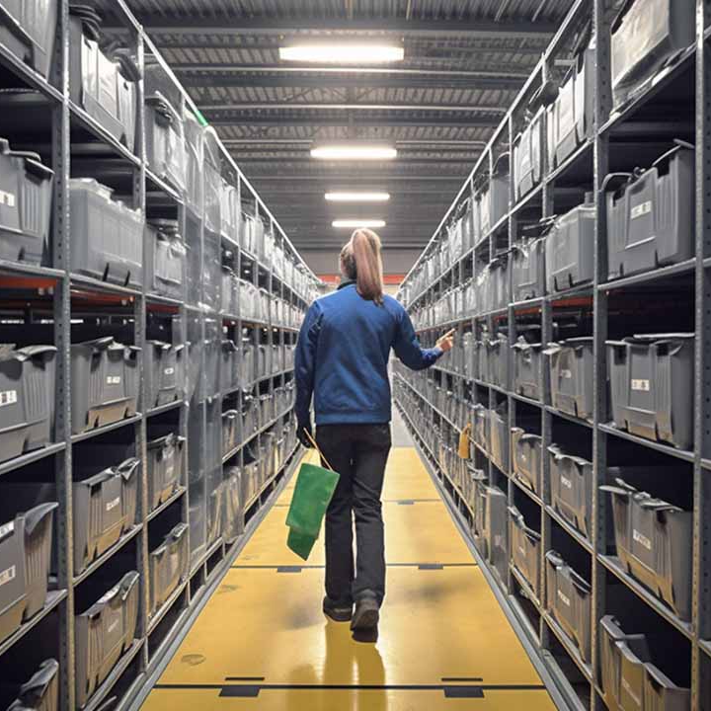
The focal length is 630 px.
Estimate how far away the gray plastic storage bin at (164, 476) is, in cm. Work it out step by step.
Opposite edges: (166, 434), (166, 502)
Real size ~ 32.5 cm
Size in pixels = 502 - 434 = 68 px
Depth = focal length * real size / size in pixels = 630 * 32.5 / 68 = 301.1 cm
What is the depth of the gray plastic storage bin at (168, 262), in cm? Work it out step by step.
Opposite edges: (166, 232), (163, 296)
Real size ~ 30.8 cm
Size in pixels = sqrt((166 - 163)**2 + (296 - 232)**2) = 64 px
Depth = focal length * real size / size in pixels = 630 * 30.8 / 64 = 303.2 cm
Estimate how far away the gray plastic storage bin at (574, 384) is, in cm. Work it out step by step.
Opposite edges: (570, 338), (579, 419)
Real size ~ 32.7 cm
Size in pixels = sqrt((579 - 570)**2 + (419 - 338)**2) = 81 px
Depth = focal length * real size / size in pixels = 630 * 32.7 / 81 = 254.3 cm
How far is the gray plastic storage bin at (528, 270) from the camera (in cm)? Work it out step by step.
Opposite edges: (529, 240), (530, 299)
Real size ~ 29.0 cm
Size in pixels = sqrt((530 - 529)**2 + (299 - 240)**2) = 59 px
Depth = focal length * real size / size in pixels = 630 * 29.0 / 59 = 309.7 cm
